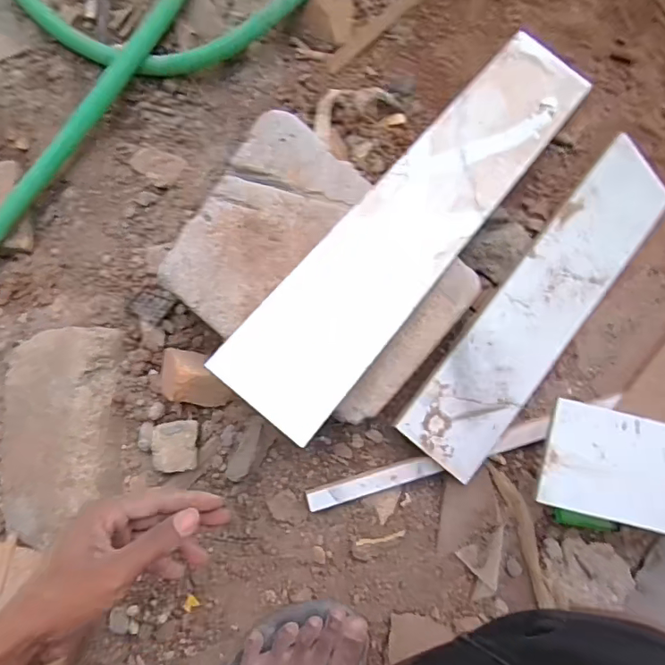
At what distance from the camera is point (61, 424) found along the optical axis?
1.467 ft

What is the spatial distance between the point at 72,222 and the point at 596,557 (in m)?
0.62

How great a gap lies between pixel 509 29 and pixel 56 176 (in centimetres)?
51.0

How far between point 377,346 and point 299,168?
18.0 cm

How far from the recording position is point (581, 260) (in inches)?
20.15

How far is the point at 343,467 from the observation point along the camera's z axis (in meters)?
0.50

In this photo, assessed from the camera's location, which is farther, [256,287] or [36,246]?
[36,246]

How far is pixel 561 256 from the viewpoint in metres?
0.50

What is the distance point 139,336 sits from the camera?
486 mm

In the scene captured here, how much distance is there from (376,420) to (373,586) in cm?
17.0

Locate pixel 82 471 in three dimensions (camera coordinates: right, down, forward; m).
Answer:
(-0.219, 0.122, 0.439)

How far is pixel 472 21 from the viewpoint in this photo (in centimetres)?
55.1

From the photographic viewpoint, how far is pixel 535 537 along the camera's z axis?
1.654 feet

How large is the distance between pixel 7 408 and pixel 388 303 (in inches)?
14.30

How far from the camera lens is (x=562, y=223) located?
503mm

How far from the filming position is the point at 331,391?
399mm

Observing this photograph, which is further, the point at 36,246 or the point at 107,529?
the point at 36,246

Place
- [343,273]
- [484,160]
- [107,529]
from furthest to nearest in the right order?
[484,160] > [343,273] > [107,529]

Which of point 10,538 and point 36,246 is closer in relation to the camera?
point 10,538

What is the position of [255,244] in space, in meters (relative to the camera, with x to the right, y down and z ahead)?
(-0.069, -0.079, 0.447)

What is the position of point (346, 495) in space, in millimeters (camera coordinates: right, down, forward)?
(13, 158, 484)

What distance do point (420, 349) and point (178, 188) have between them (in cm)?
30.0

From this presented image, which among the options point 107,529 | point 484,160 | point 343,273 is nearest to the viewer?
point 107,529
